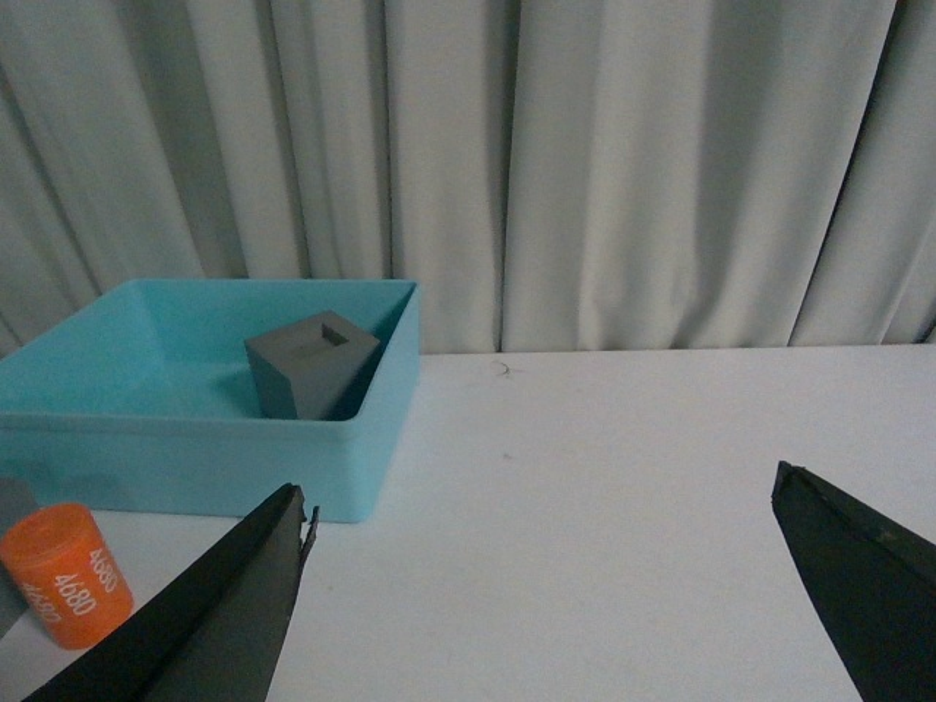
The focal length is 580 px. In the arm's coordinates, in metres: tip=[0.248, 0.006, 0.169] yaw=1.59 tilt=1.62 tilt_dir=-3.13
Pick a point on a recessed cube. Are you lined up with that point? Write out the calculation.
Recessed cube: pixel (307, 364)
Going straight down, the gripper lands: below the picture
Offset right in the picture ≈ -0.147 m
Offset up in the picture ≈ 0.347 m
Picture right, in the arm's axes = (cos(yaw), sin(yaw)) = (cos(1.59), sin(1.59)) = (-0.019, 1.000)
Picture up, in the arm's axes = (-sin(yaw), cos(yaw)) = (-1.000, -0.019)
Move = offset right × picture right + offset up × picture up = -0.147 × (-0.019, 1.000) + 0.347 × (-1.000, -0.019) = (-0.344, -0.154) m
Goal = tip + move = (0.248, 0.006) + (-0.344, -0.154) = (-0.096, -0.148) m
Length of the move = √((-0.344)² + (-0.154)²) = 0.377 m
Lined up (within 0.02 m)? 0.377 ≥ 0.02, so no
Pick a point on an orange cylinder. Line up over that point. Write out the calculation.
Orange cylinder: pixel (56, 556)
Going straight down, the gripper lands: below the picture
Offset right in the picture ≈ -0.248 m
Offset up in the picture ≈ 0.159 m
Picture right, in the arm's axes = (cos(yaw), sin(yaw)) = (cos(1.59), sin(1.59)) = (-0.019, 1.000)
Picture up, in the arm's axes = (-sin(yaw), cos(yaw)) = (-1.000, -0.019)
Move = offset right × picture right + offset up × picture up = -0.248 × (-0.019, 1.000) + 0.159 × (-1.000, -0.019) = (-0.154, -0.251) m
Goal = tip + move = (0.248, 0.006) + (-0.154, -0.251) = (0.094, -0.245) m
Length of the move = √((-0.154)² + (-0.251)²) = 0.294 m
Lined up before the move (within 0.02 m)? 0.294 ≥ 0.02, so no
